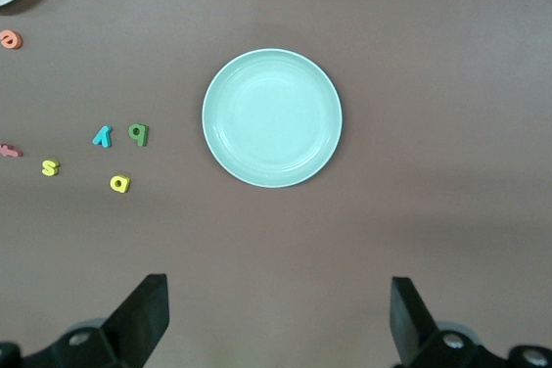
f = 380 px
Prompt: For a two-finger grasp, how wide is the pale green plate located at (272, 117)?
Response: 20.0 centimeters

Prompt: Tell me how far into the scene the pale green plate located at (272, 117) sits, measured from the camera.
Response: 55.7 centimeters

